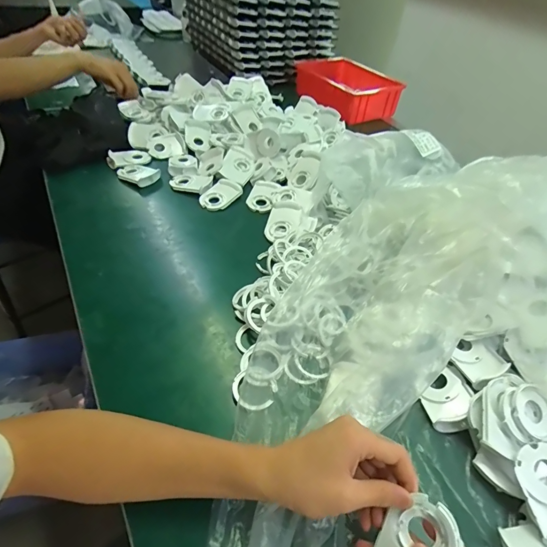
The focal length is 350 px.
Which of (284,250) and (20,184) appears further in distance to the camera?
(20,184)

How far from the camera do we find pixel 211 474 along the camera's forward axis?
27.4 cm

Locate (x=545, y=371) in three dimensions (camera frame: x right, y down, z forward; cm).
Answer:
(27.9, 10.1, 34.3)

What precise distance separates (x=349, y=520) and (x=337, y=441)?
103 mm

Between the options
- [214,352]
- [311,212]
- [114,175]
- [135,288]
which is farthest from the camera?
[114,175]

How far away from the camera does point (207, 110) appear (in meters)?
0.89

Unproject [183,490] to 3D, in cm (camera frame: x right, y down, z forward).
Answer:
(-7.4, 18.0, 27.8)

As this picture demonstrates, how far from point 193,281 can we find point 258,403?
0.23 m

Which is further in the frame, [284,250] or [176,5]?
[176,5]

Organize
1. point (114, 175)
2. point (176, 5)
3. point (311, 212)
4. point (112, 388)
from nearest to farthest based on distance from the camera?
point (112, 388), point (311, 212), point (114, 175), point (176, 5)

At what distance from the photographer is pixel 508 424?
13.54 inches

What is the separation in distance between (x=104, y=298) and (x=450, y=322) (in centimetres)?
44.7

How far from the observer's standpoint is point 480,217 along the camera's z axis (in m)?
0.43

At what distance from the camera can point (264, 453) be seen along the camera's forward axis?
0.28 m

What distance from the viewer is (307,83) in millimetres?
1160

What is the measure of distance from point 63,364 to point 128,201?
81.8 centimetres

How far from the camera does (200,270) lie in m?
0.55

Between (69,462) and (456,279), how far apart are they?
1.448 ft

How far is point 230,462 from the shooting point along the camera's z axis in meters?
0.28

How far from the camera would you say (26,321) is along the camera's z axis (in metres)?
1.39

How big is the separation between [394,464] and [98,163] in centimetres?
76.3

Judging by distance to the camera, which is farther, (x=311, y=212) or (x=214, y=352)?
(x=311, y=212)

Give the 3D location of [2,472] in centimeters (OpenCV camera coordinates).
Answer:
(-20.7, 15.3, 26.2)
